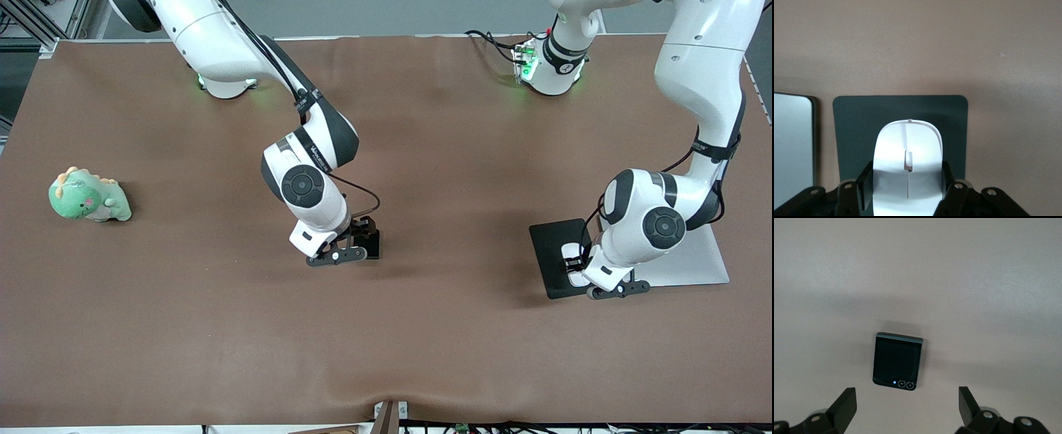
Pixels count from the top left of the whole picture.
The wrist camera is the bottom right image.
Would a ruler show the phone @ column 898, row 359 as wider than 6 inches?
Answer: no
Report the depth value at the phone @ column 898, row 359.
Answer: 10.3 inches
